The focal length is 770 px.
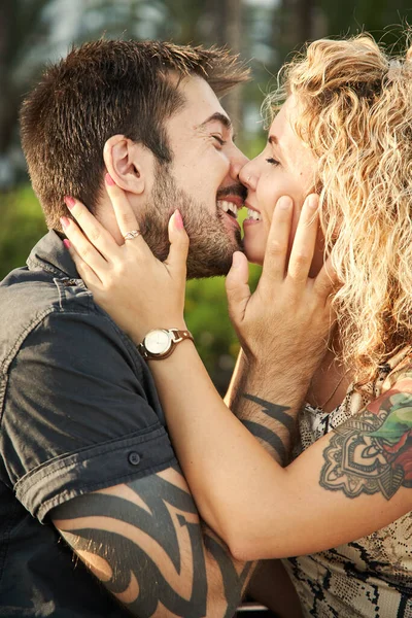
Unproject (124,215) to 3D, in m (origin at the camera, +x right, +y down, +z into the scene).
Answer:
(-0.34, -0.38, 3.16)

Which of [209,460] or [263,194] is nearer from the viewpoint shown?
[209,460]

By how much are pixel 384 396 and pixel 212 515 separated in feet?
2.52

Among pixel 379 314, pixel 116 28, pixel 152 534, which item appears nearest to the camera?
pixel 152 534

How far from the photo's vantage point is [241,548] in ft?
8.71

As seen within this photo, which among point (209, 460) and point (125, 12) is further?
point (125, 12)

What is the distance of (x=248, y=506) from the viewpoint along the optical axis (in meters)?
2.63

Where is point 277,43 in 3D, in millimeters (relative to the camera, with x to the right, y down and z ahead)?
(1936, -7174, 20766)

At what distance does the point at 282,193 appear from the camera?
3387 millimetres

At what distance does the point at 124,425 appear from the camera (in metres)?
2.54

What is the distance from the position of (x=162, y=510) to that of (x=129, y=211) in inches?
49.9

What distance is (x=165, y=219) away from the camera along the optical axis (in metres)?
3.38

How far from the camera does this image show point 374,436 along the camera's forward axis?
2.72 m

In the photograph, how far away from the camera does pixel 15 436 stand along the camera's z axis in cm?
250

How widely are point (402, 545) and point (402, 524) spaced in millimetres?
86

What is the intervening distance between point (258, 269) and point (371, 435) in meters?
3.65

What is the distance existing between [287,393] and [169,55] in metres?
1.69

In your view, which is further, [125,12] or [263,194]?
[125,12]

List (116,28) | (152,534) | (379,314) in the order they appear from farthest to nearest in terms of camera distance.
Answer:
(116,28) > (379,314) > (152,534)

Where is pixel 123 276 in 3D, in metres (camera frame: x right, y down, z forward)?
(-0.32, -0.13, 2.98)

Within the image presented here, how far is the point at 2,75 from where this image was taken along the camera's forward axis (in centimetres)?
1731

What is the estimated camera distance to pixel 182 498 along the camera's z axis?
2.60m

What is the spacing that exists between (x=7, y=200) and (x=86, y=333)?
6699 mm
